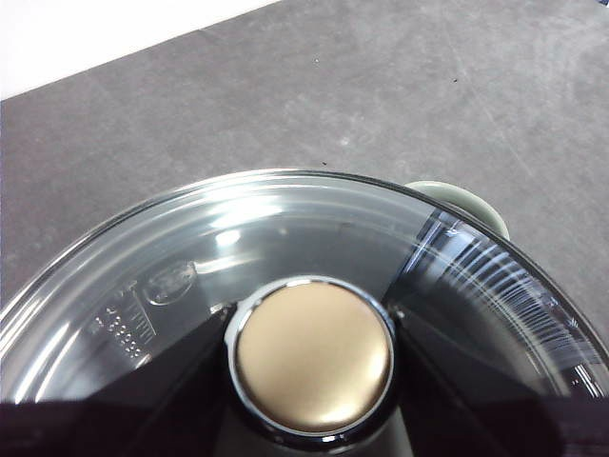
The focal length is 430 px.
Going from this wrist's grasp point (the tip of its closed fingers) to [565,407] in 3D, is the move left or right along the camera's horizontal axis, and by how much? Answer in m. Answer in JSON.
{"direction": "right", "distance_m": 0.033}

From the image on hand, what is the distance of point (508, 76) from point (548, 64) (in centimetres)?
7.1

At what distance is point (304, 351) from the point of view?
110 mm

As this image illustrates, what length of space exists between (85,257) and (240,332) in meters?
0.109

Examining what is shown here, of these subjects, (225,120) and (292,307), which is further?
(225,120)

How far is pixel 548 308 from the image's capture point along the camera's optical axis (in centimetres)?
17.5

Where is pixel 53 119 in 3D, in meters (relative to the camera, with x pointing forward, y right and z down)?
(0.443, -0.263, -0.112)

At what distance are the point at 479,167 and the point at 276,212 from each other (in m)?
0.291

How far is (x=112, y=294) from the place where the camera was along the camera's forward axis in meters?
0.188

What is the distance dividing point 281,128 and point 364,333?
36.9cm

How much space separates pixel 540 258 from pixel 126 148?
39.1 centimetres

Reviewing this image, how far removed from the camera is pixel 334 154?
17.06 inches

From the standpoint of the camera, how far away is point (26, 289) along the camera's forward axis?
17.5 centimetres

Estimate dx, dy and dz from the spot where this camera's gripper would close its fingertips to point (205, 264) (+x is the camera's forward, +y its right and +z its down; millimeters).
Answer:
(75, -51, -10)

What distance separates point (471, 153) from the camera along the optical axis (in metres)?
0.444

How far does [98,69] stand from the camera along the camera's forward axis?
50.0 cm

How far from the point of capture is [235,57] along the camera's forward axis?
1.736 feet

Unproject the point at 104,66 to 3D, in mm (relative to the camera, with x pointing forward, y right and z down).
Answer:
(504, -241, -189)

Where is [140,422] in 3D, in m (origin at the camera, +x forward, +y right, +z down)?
(0.070, -0.028, 0.031)

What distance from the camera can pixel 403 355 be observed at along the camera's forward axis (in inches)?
4.22

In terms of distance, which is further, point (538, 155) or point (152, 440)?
point (538, 155)

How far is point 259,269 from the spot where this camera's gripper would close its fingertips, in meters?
0.085

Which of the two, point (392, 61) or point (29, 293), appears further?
point (392, 61)

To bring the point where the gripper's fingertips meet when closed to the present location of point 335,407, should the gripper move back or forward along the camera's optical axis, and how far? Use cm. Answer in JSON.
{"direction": "back", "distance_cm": 3.1}

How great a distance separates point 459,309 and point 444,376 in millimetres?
114

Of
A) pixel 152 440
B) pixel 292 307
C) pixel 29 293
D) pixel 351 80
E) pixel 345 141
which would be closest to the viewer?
pixel 152 440

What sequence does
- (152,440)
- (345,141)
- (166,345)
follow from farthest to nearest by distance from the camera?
(345,141) → (166,345) → (152,440)
